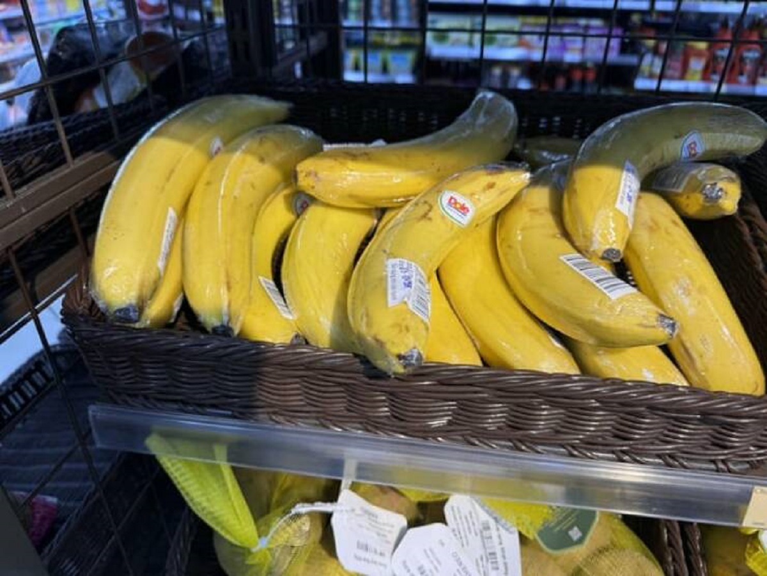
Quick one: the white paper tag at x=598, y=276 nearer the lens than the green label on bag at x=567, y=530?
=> yes
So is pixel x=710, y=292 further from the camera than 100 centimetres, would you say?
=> no
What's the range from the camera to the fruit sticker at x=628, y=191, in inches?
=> approx. 21.9 inches
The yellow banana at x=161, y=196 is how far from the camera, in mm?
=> approx. 574 millimetres
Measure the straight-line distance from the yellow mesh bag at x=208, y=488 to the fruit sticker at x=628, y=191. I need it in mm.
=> approx. 351 millimetres
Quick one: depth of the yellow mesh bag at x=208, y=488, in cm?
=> approx. 62.3 centimetres
